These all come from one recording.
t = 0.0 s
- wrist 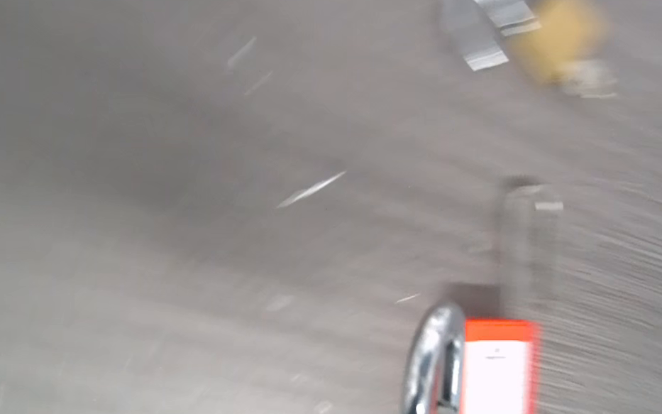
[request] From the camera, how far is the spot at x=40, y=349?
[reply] 17 centimetres
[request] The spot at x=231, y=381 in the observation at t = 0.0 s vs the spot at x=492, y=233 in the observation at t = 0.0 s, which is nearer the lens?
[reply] The spot at x=231, y=381 in the observation at t = 0.0 s
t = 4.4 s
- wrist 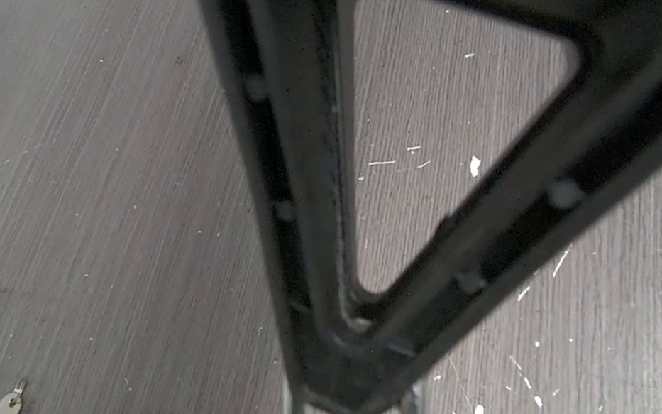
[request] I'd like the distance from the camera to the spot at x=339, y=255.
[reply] 7 centimetres
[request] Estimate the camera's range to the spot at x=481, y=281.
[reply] 6 centimetres
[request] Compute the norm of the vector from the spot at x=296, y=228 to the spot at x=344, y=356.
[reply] 2 centimetres
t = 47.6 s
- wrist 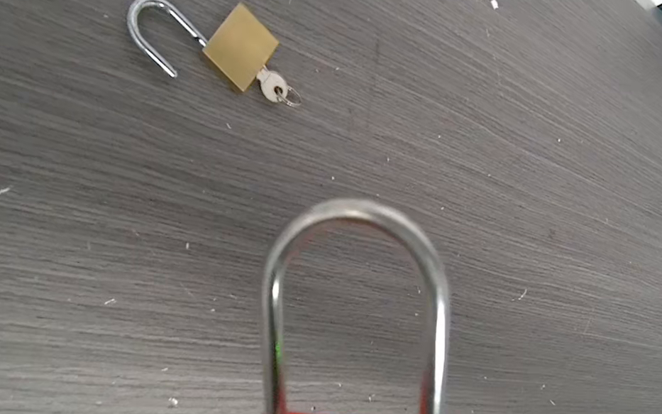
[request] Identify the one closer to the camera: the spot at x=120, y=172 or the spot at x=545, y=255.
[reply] The spot at x=120, y=172
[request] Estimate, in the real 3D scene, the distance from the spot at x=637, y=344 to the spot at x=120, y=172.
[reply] 48 centimetres
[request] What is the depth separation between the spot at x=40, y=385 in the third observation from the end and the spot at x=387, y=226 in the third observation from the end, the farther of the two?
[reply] 4 centimetres
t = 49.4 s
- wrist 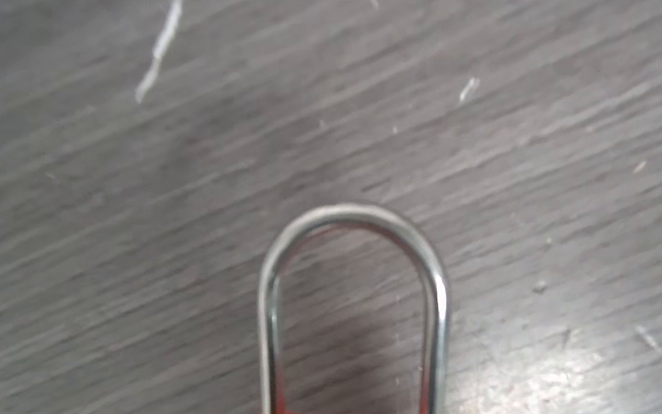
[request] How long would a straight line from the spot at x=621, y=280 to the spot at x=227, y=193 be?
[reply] 9 centimetres
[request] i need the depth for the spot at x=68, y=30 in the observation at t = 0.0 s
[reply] 19 centimetres
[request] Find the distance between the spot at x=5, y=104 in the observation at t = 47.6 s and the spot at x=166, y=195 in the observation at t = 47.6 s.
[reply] 7 centimetres
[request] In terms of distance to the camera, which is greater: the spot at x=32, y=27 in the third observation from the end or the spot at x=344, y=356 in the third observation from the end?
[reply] The spot at x=32, y=27 in the third observation from the end
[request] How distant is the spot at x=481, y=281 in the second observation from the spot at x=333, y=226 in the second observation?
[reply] 2 centimetres
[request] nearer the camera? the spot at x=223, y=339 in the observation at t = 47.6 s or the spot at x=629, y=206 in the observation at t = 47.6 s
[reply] The spot at x=223, y=339 in the observation at t = 47.6 s
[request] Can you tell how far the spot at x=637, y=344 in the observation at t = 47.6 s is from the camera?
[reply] 45 centimetres
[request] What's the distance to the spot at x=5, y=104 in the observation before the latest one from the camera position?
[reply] 21 centimetres
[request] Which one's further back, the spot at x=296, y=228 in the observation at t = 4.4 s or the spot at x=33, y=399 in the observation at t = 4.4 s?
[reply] The spot at x=33, y=399 in the observation at t = 4.4 s
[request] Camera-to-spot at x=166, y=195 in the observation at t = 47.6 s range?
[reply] 24 centimetres
